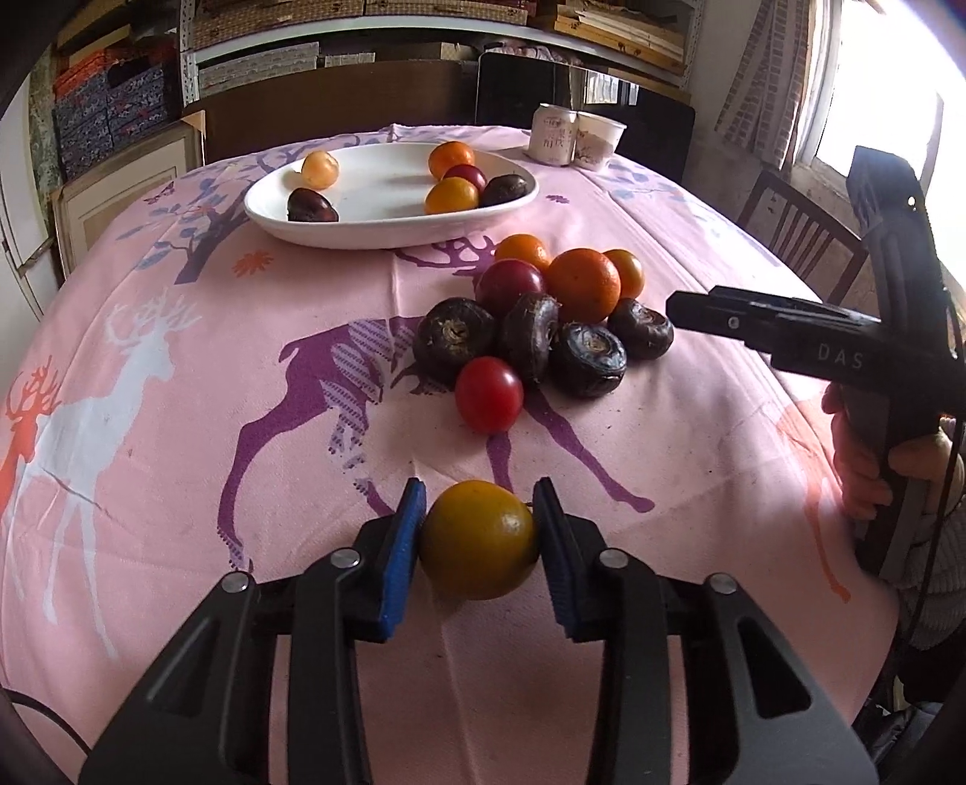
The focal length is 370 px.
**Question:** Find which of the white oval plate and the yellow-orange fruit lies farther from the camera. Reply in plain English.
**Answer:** Looks like the white oval plate.

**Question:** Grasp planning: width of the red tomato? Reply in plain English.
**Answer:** Looks like 30 mm.

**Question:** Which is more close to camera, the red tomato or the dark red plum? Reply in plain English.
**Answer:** The red tomato, it seems.

